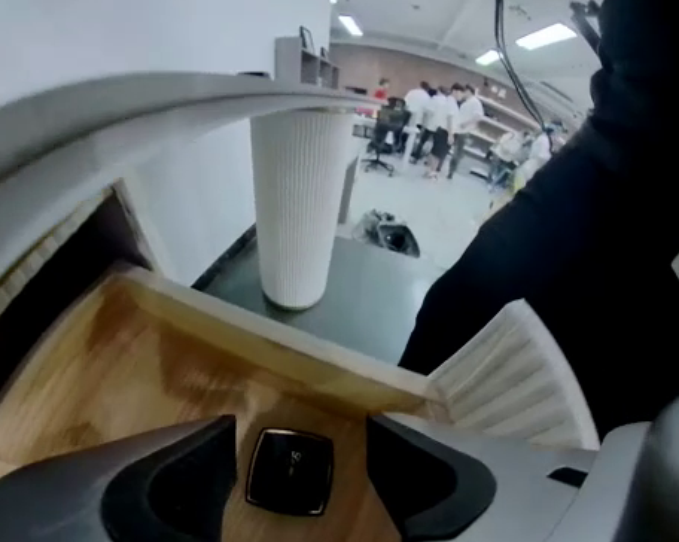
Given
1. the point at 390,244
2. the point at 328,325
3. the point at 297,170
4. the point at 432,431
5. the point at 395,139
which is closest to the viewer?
the point at 432,431

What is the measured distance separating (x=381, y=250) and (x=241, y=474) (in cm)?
142.4

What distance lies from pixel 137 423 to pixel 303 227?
25.83 inches

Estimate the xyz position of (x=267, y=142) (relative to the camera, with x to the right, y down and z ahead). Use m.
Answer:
(-0.173, -0.338, 0.534)

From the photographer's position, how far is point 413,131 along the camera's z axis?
11.324 ft

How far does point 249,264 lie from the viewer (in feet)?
3.635

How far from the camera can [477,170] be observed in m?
4.264

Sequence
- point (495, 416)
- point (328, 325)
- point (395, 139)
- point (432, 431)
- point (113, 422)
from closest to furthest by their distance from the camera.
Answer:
point (432, 431) < point (495, 416) < point (113, 422) < point (328, 325) < point (395, 139)

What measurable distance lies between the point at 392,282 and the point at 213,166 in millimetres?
1039

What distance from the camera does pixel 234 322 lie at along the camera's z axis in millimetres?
132

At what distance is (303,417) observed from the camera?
0.599ft

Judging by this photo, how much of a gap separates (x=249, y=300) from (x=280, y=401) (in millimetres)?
838

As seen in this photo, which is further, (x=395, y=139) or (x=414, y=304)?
(x=395, y=139)

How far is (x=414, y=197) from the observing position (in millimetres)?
3004

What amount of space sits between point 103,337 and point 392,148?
13.740 feet

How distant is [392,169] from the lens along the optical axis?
11.838ft

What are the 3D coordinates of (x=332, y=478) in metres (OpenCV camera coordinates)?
(0.002, 0.180, 0.149)

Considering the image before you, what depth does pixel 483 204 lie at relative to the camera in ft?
11.256

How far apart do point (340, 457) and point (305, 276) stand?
0.728 m

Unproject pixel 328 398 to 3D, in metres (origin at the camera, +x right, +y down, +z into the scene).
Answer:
(-0.006, 0.103, 0.166)

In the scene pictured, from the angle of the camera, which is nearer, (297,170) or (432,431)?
(432,431)

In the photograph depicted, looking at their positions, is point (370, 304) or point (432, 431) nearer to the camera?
point (432, 431)

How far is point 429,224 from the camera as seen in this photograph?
8.375ft
